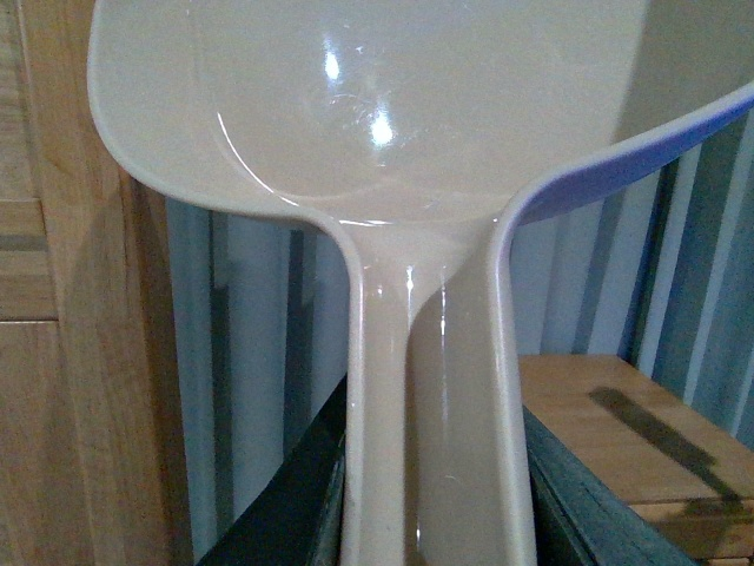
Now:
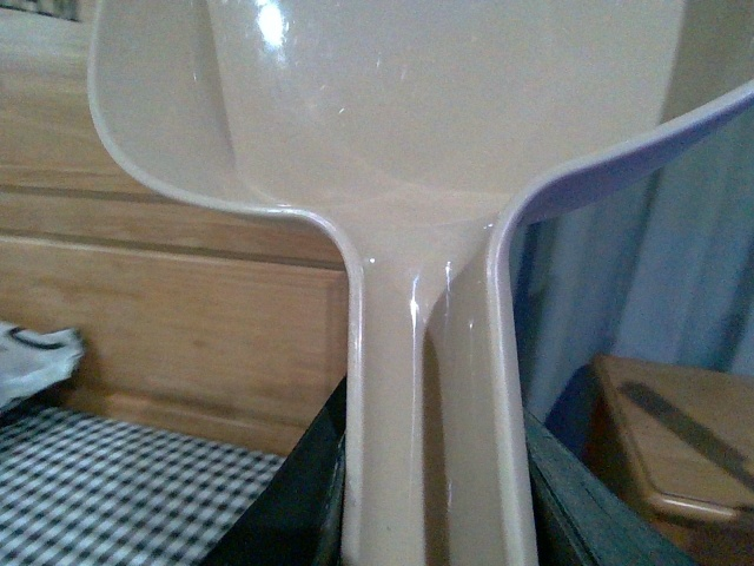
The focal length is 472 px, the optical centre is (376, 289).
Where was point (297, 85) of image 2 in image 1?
[293, 87]
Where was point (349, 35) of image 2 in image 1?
[344, 38]
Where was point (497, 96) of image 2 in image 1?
[492, 97]
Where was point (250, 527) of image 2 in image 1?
on the gripper
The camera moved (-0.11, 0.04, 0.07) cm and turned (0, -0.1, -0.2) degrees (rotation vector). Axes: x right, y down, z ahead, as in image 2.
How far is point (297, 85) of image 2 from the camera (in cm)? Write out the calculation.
Same point in image 1: (293, 87)
Lens distortion: small
With the camera's turn undone = (293, 87) rotated by (0, 0.1, 0.2) degrees = (295, 87)
Parallax in x = 295 - 297 = -2 px, too small to triangulate
Depth ≈ 19.3 cm
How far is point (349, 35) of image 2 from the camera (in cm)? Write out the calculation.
Same point in image 1: (344, 38)
Lens distortion: small
With the camera's turn undone = (344, 38) rotated by (0, 0.1, 0.2) degrees = (346, 38)
Parallax in x = 346 - 349 = -3 px, too small to triangulate
Depth ≈ 18.7 cm
